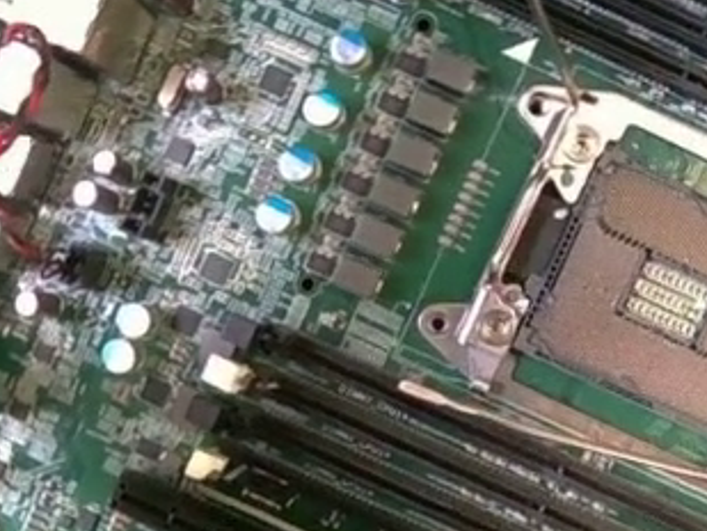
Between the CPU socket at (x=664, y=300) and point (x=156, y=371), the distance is 5 inches.
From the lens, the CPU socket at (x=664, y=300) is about 8 inches away.
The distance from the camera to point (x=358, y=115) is 9 inches.
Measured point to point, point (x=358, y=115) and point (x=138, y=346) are 3 inches apart.
